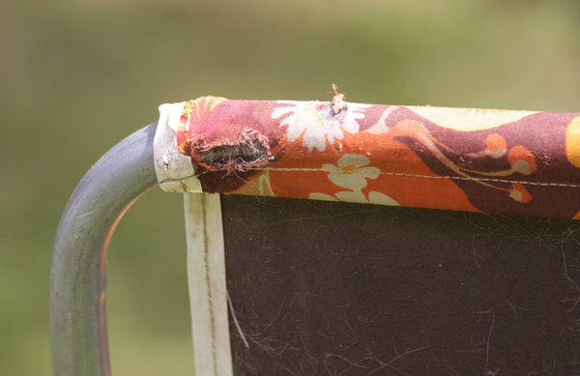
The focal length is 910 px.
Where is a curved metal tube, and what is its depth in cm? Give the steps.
Position in the image: (92, 254)
Edges: (61, 374), (134, 132)
Size in the image = √((134 − 61)² + (374 − 132)²) = 253 px
Actual size ≈ 10.1 cm
Depth = focal length × actual size / size in the image = 910 × 10.1 / 253 = 36.3 cm
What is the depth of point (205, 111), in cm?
35.6
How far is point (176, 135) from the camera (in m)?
0.349
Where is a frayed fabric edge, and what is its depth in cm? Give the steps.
Position in the image: (170, 154)
Edges: (163, 104), (179, 191)
Size in the image = √((179 − 163)² + (191 − 104)²) = 88 px
Actual size ≈ 3.4 cm
Depth = focal length × actual size / size in the image = 910 × 3.4 / 88 = 35.2 cm
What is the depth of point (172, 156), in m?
0.348
